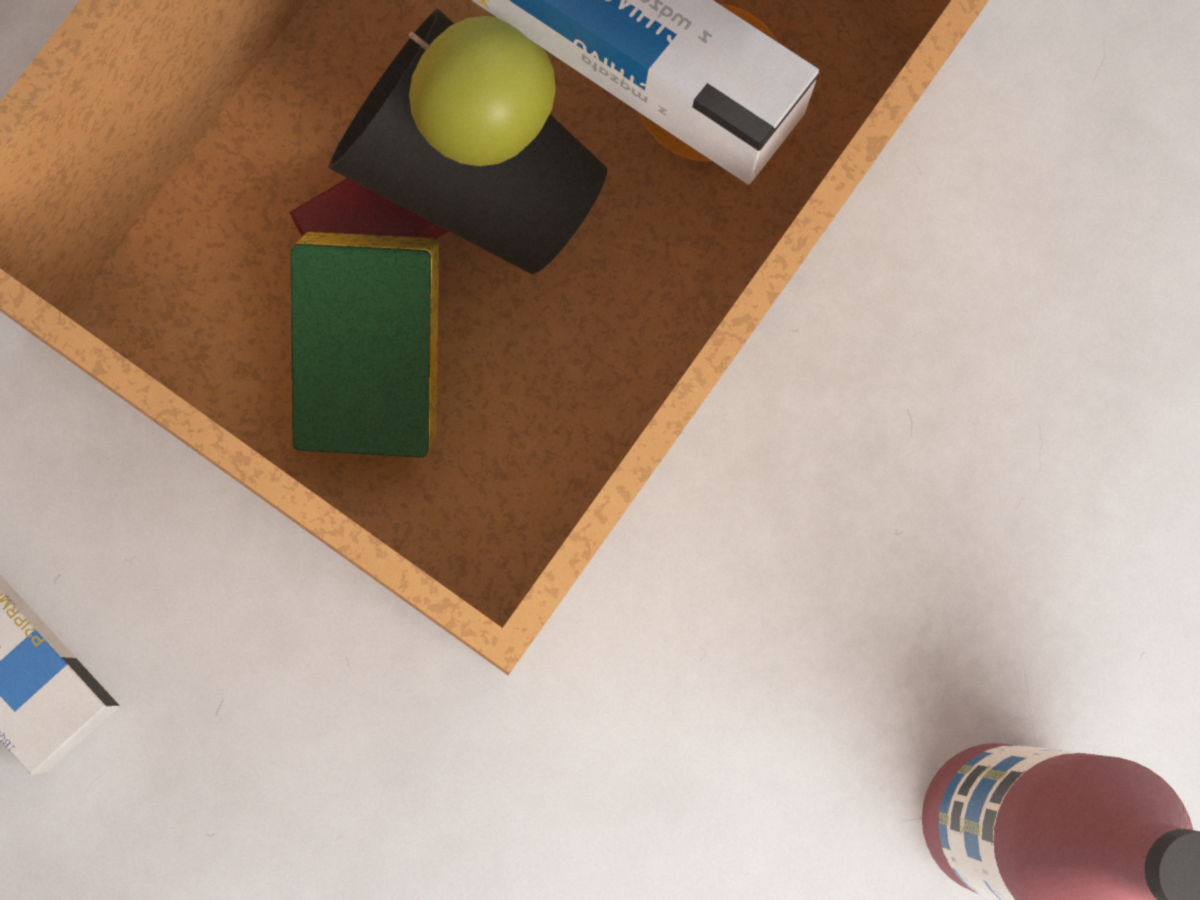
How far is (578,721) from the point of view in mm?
1017

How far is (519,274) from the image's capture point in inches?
40.90

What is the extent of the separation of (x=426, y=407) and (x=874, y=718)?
10.82 inches

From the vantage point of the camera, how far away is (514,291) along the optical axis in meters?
1.038

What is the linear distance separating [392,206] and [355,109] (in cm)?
6.9

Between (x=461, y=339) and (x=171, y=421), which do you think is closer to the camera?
(x=171, y=421)

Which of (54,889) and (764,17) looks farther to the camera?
(764,17)

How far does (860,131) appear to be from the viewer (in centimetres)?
83.2

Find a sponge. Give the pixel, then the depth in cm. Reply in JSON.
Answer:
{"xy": [364, 344], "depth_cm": 97.5}

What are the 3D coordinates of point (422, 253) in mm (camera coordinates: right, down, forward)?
(-84, -93, 959)

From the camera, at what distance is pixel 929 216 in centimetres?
105.6

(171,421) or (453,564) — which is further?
(453,564)

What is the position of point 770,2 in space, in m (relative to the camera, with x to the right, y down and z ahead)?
(0.089, -0.234, 1.062)

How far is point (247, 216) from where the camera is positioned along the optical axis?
40.77 inches

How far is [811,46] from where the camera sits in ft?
3.478

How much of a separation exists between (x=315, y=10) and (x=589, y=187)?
19.8cm

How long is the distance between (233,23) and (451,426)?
0.224 m

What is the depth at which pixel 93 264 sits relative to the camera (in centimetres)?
101.3
